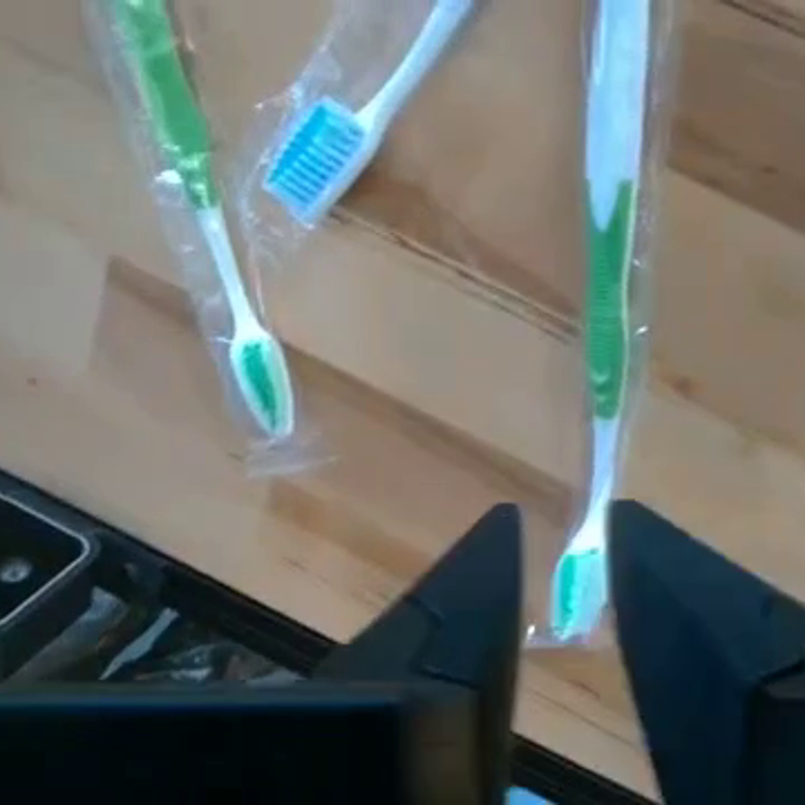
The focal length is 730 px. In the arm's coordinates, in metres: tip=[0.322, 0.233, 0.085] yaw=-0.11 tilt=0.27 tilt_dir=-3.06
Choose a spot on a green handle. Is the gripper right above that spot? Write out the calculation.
Green handle: pixel (609, 242)
Going straight down, the gripper lands at: (639, 340)
Gap right in the picture ≈ -0.009 m
Gap up in the picture ≈ 0.025 m
Picture right, in the arm's axes = (cos(yaw), sin(yaw)) = (cos(-0.11), sin(-0.11)) = (0.994, -0.110)
Picture up, in the arm's axes = (-sin(yaw), cos(yaw)) = (0.110, 0.994)
Move = gap right × picture right + gap up × picture up = -0.009 × (0.994, -0.110) + 0.025 × (0.110, 0.994) = (-0.006, 0.026) m
New position = tip + move = (0.322, 0.233) + (-0.006, 0.026) = (0.316, 0.259) m
Distance to move = √((-0.006)² + 0.026²) = 0.027 m
Lined up (within 0.02 m)? 0.027 ≥ 0.02, so no
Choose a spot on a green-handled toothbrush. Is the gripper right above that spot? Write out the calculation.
Green-handled toothbrush: pixel (618, 88)
Going straight down, the gripper lands at: (639, 340)
Gap right in the picture ≈ -0.009 m
Gap up in the picture ≈ 0.060 m
Picture right, in the arm's axes = (cos(yaw), sin(yaw)) = (cos(-0.11), sin(-0.11)) = (0.994, -0.110)
Picture up, in the arm's axes = (-sin(yaw), cos(yaw)) = (0.110, 0.994)
Move = gap right × picture right + gap up × picture up = -0.009 × (0.994, -0.110) + 0.060 × (0.110, 0.994) = (-0.002, 0.061) m
New position = tip + move = (0.322, 0.233) + (-0.002, 0.061) = (0.320, 0.294) m
Distance to move = √((-0.002)² + 0.061²) = 0.061 m
Lined up (within 0.02 m)? 0.061 ≥ 0.02, so no
